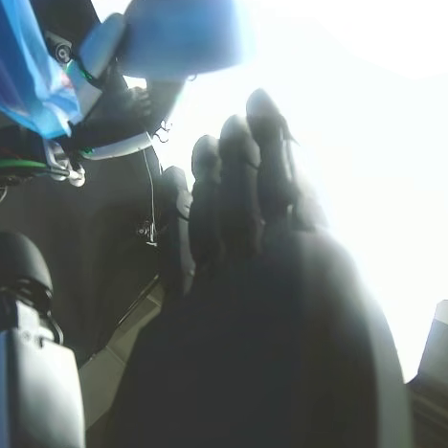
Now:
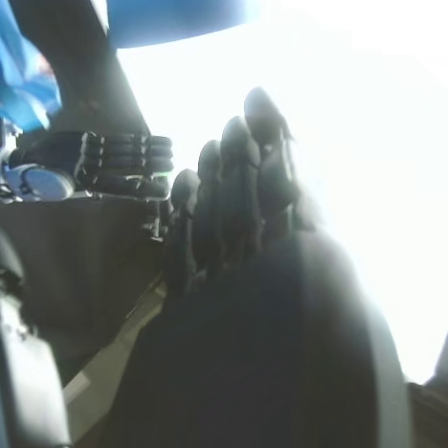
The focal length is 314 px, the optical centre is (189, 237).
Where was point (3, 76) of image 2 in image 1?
[34, 90]
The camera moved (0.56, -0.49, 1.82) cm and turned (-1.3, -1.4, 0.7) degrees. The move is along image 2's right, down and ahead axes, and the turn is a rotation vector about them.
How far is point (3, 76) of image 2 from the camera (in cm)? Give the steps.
Same point in image 1: (34, 90)
Lens distortion: small
With the camera's turn undone = (34, 90) rotated by (1.3, 1.4, -0.7) degrees = (40, 85)
Parallax in x = 40 - 3 = 37 px
Pixels from centre = 40 - 189 = -149 px
Depth = (focal length × move right - pixels from centre × move ahead) / parallax = (314 × 0.56 - (-149) × 1.82) / 37 = (175.84 - (-271.18)) / 37 = 447.02 / 37 = 12.1 cm
